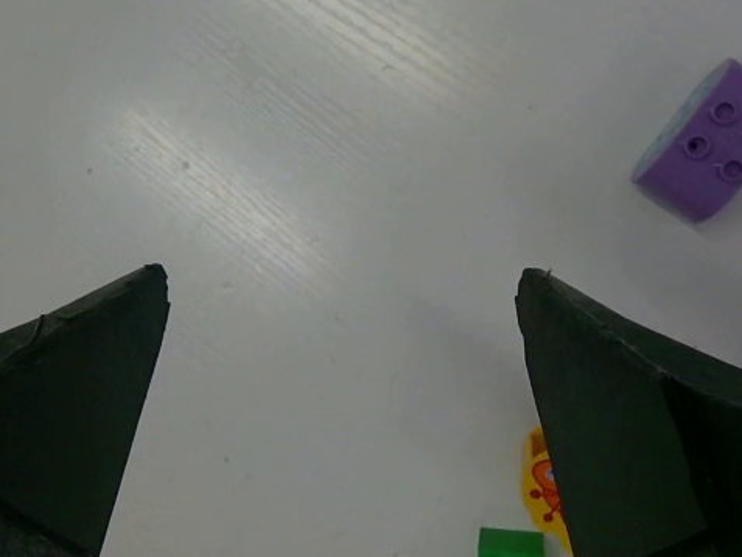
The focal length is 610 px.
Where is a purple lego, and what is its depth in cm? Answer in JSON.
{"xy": [738, 115], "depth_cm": 23.5}
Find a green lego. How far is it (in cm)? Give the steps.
Pixel: (512, 554)
Edges: (478, 554), (543, 554)
Size in pixels = 543 - 478 = 65 px
True size ~ 3.1 cm
Distance = focal length * true size / size in pixels = 610 * 3.1 / 65 = 29.1 cm
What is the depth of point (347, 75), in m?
0.311
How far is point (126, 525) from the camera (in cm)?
36.7
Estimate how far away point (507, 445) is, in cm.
30.4
